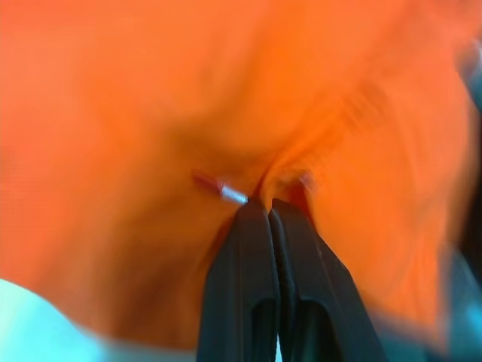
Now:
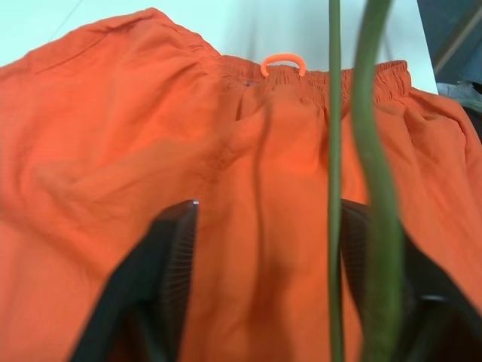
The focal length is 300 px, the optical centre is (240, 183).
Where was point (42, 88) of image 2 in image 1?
out of view
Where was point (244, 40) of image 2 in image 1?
out of view
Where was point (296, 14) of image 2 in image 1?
out of view
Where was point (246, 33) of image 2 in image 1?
out of view
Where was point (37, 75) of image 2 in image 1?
out of view
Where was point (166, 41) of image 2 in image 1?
out of view
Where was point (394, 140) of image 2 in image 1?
out of view
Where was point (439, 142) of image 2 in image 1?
out of view
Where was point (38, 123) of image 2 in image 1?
out of view
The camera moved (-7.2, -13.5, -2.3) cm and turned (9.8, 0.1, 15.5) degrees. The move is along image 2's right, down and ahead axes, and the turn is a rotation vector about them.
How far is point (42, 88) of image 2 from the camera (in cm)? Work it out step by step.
In image 1: out of view, so can't triangulate
Estimated depth ≈ 23.5 cm
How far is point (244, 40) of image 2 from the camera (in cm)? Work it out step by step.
In image 1: out of view, so can't triangulate
Estimated depth ≈ 31.5 cm
